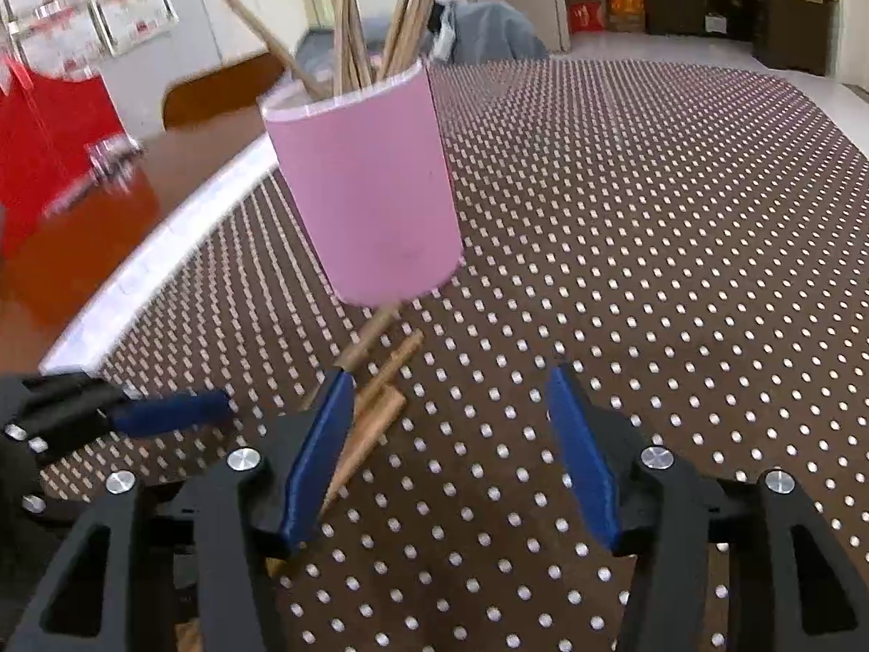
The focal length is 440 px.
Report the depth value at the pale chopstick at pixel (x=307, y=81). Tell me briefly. 21.5 centimeters or so.
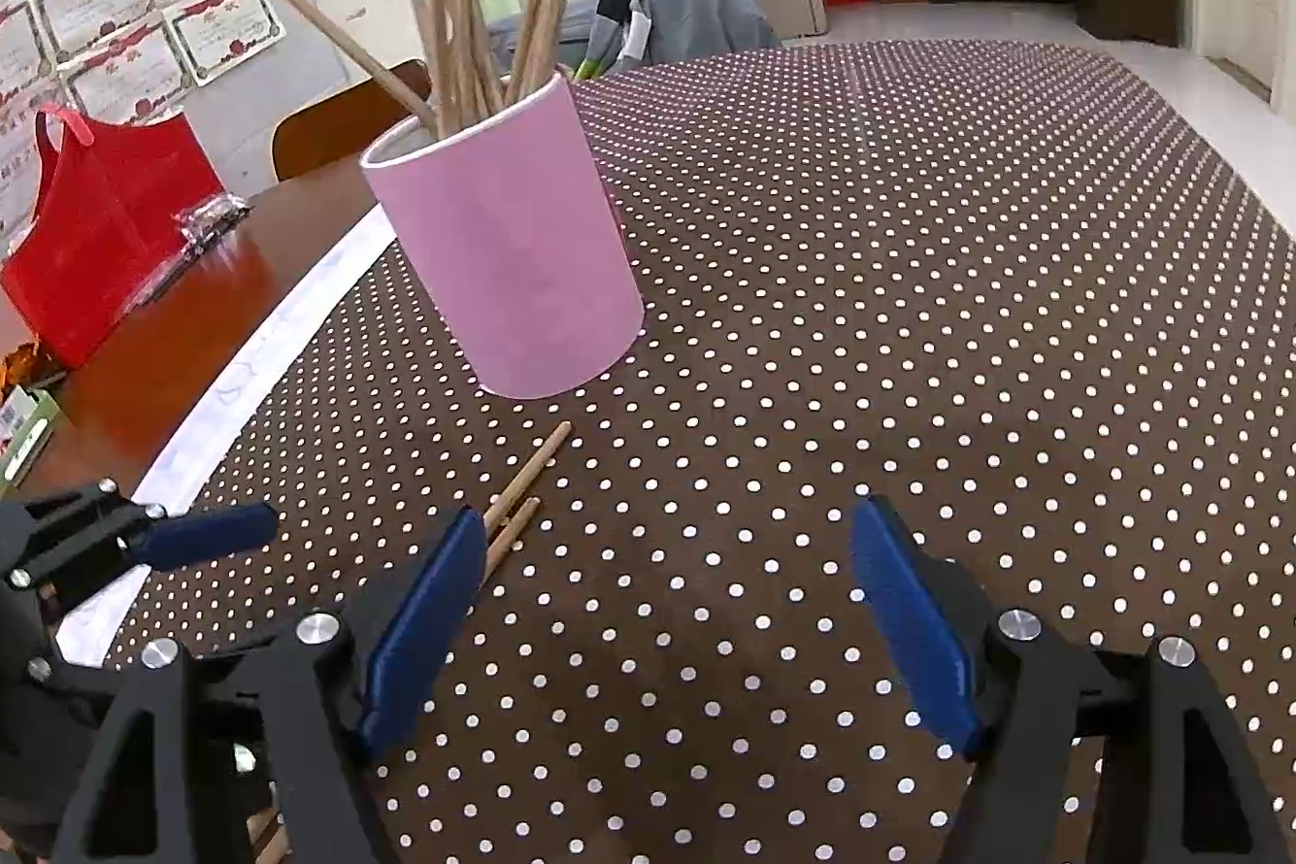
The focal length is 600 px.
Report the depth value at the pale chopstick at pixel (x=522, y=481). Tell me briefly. 20.8 centimeters or so.
